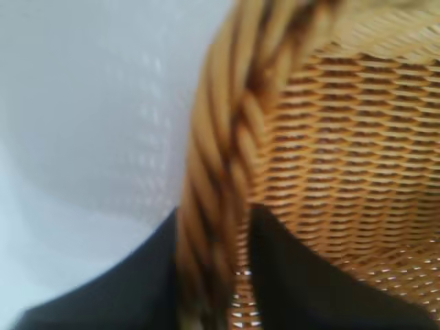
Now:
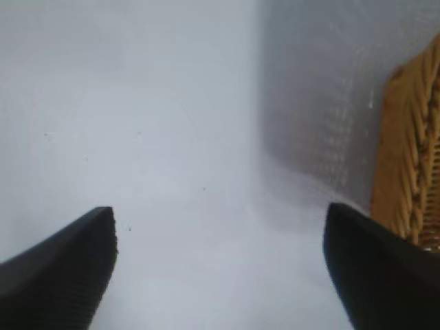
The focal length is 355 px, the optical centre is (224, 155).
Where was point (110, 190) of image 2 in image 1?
out of view
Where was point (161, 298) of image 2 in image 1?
out of view
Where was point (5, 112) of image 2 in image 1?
out of view
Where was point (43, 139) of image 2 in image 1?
out of view
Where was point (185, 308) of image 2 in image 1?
out of view
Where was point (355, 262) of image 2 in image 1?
on the gripper
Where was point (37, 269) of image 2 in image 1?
on the gripper
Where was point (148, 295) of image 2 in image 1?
out of view
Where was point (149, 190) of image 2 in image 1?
out of view
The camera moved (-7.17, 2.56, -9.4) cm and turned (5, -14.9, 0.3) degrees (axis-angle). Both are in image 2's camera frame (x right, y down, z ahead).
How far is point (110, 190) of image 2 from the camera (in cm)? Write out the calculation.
Same point in image 1: out of view, so can't triangulate
Depth by eye ≈ 26.4 cm
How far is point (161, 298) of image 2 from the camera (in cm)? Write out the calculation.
Same point in image 1: out of view, so can't triangulate
Depth by eye ≈ 29.5 cm
